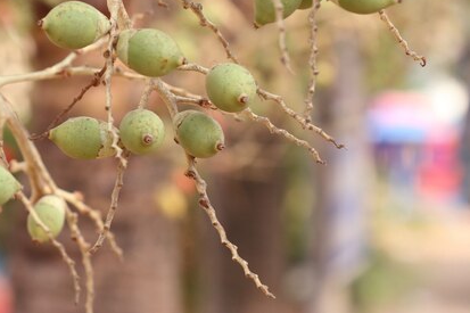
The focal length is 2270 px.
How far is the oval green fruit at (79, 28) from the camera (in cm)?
85.3
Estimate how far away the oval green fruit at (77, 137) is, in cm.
86.9
